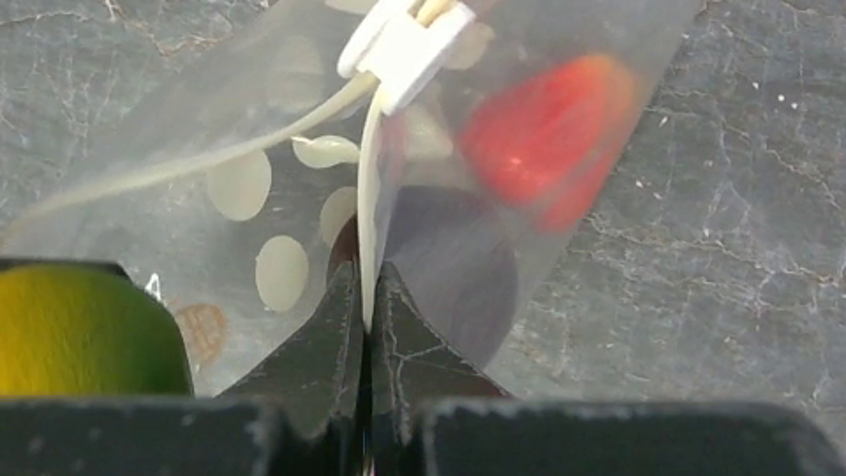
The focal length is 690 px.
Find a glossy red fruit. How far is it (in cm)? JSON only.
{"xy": [543, 141], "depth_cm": 31.3}
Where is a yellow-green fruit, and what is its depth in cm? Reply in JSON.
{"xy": [46, 330], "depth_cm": 12.1}
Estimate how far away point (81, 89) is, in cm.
34.4
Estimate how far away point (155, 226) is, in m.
0.34
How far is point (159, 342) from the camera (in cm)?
13.2
